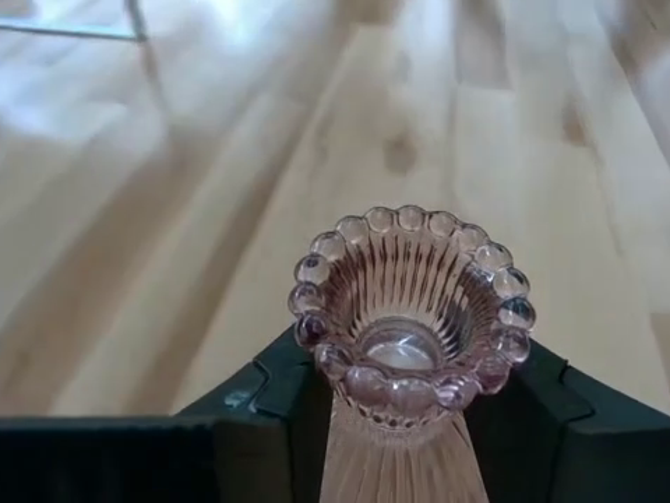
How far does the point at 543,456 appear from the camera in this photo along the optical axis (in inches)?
2.45

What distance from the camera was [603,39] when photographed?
1.482ft

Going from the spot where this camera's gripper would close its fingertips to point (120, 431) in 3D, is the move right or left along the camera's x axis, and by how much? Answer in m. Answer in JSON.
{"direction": "left", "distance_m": 0.031}

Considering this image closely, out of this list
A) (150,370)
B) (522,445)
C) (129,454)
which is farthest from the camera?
(150,370)

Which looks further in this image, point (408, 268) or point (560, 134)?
point (560, 134)

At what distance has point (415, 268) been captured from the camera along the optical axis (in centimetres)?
9.3

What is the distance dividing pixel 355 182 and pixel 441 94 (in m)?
0.14

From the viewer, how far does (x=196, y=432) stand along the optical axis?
0.04 m

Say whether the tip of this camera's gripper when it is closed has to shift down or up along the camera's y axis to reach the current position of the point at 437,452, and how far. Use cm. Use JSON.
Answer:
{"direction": "down", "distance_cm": 5.3}

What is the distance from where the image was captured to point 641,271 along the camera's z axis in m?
0.23

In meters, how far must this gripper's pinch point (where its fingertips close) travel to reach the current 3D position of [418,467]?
0.08

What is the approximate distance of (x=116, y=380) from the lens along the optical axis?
0.617ft

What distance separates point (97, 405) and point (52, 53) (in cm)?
37.0

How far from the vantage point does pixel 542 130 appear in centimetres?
32.6

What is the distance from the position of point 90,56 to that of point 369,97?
10.10 inches

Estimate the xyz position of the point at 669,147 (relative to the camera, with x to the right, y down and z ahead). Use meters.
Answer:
(0.238, -0.074, 0.310)

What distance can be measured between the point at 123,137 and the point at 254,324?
0.623ft

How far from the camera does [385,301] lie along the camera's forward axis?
0.10 metres

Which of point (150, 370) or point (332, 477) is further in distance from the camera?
point (150, 370)

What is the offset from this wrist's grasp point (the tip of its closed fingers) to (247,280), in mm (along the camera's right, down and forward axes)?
(-57, -6, 117)

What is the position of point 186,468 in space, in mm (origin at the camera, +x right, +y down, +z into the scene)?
(-12, 17, 36)

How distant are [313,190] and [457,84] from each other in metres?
0.19

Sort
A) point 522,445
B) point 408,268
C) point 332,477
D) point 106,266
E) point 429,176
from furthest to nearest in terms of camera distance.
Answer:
point 429,176, point 106,266, point 332,477, point 408,268, point 522,445

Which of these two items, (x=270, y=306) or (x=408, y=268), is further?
(x=270, y=306)

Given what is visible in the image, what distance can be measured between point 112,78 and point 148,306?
255 millimetres

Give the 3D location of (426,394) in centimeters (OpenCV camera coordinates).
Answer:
(1.5, 2.3, 7.1)

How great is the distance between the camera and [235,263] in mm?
234
